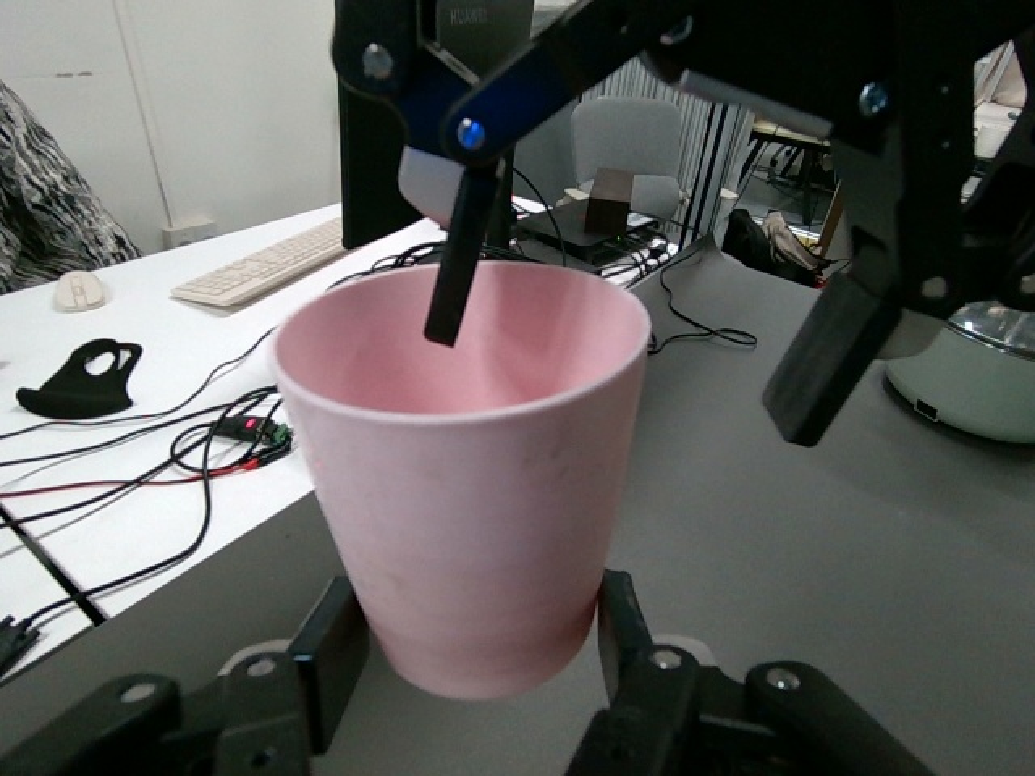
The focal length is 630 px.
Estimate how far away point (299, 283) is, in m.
1.068
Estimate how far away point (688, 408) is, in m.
0.831
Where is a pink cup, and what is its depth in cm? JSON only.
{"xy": [464, 461], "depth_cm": 9.1}
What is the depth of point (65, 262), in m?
1.263
